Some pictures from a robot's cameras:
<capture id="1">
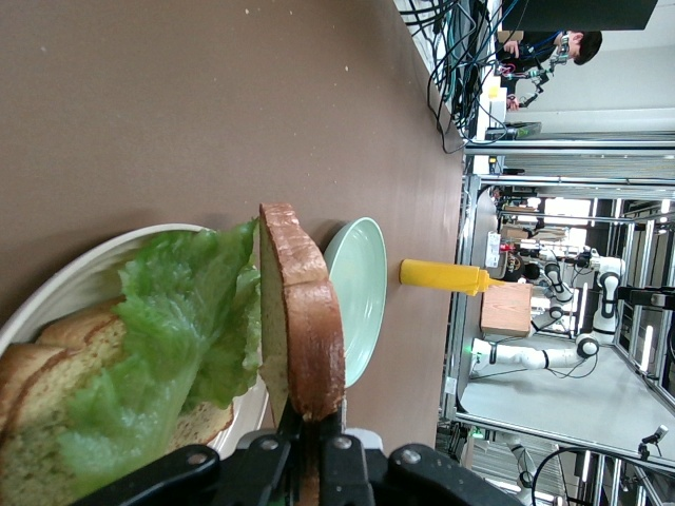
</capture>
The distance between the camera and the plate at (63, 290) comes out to 172 mm.
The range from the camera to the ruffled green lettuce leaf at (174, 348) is 198 mm.
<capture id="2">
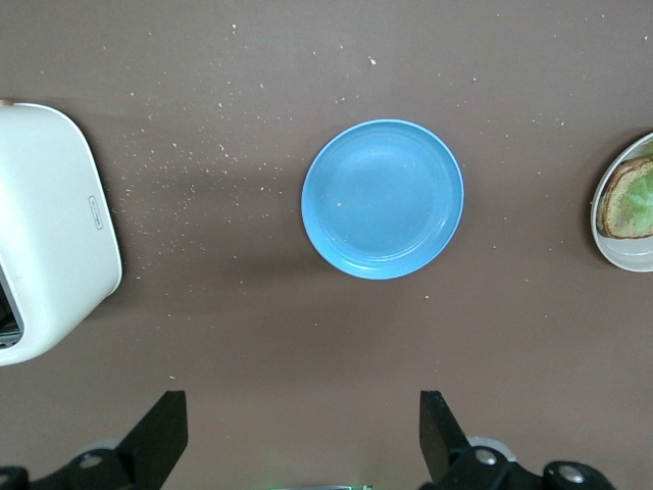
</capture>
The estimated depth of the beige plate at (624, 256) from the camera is 548 mm.
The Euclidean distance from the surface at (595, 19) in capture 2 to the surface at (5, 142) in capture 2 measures 612 mm.
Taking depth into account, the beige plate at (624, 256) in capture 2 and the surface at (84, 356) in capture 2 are 766 mm apart.
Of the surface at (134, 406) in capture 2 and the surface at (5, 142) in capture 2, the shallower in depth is the surface at (5, 142) in capture 2.
